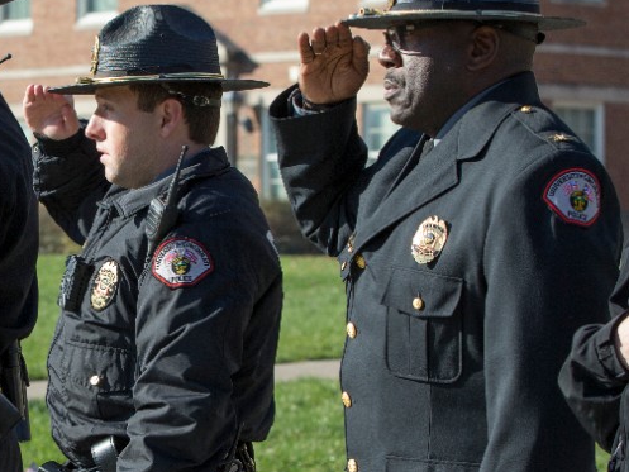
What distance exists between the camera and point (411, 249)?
3683 millimetres

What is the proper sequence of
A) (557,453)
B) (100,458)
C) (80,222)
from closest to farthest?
(557,453) → (100,458) → (80,222)

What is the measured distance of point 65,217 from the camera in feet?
17.6

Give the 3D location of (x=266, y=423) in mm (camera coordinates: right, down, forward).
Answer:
(-112, 435, 4366)

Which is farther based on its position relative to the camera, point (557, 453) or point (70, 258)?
point (70, 258)

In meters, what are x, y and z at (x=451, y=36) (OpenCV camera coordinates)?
(0.28, -0.40, 3.83)

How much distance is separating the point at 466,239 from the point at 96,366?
3.34 feet

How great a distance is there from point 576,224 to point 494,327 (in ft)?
0.84

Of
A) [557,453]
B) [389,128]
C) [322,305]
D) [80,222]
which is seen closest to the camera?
[557,453]

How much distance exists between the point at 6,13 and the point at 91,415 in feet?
107

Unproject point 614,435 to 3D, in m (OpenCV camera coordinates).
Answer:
(0.53, 0.36, 3.42)

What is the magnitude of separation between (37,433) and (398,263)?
8.36 meters

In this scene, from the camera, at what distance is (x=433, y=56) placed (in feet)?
12.6

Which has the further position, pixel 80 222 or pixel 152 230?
pixel 80 222

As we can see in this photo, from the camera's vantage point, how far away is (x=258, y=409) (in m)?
4.28

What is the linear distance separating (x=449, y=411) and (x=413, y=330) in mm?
169

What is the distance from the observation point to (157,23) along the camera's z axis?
4309mm

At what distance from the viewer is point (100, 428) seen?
4200 millimetres

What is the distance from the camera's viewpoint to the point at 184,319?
3.93 m

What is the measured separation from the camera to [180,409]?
12.7 feet

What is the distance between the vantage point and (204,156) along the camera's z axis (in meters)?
4.26

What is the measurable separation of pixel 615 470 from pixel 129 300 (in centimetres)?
122
